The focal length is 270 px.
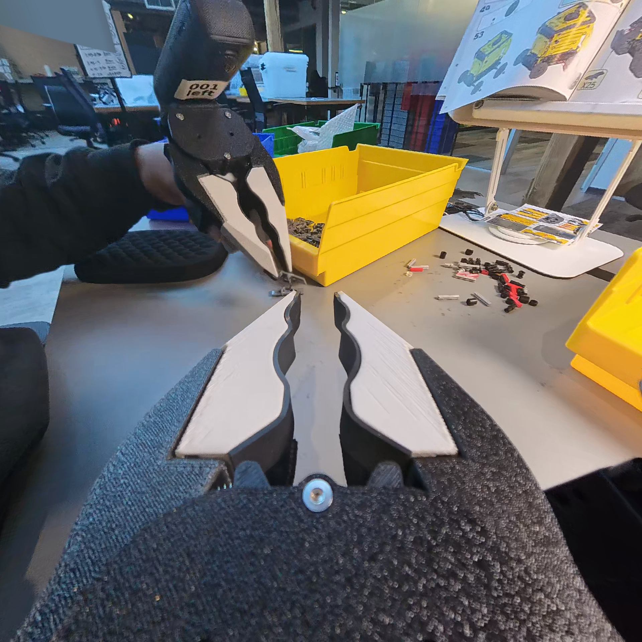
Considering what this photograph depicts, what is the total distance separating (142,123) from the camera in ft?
7.38

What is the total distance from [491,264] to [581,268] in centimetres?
11.3

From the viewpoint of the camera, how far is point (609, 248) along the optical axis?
0.39m

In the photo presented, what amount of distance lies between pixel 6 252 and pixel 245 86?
3662mm

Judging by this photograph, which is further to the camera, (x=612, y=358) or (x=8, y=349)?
(x=8, y=349)

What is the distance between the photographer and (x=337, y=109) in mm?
3121

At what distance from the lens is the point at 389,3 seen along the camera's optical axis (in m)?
3.93

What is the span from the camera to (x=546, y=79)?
0.29 meters

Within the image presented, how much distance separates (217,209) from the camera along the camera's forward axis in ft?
0.74

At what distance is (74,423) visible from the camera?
0.640 feet

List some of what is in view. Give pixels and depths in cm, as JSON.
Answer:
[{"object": "bin", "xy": [382, 215], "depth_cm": 31.3}, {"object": "booklet stand", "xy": [567, 261], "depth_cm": 36.0}]

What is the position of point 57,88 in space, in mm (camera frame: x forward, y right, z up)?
(3389, -3313, 2930)

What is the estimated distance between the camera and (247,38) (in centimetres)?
17.4

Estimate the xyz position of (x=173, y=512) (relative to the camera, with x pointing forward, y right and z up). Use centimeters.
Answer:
(4.9, -2.7, -3.5)

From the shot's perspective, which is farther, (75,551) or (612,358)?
(612,358)

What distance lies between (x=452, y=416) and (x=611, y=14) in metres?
0.46

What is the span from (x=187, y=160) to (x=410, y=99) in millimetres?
5472
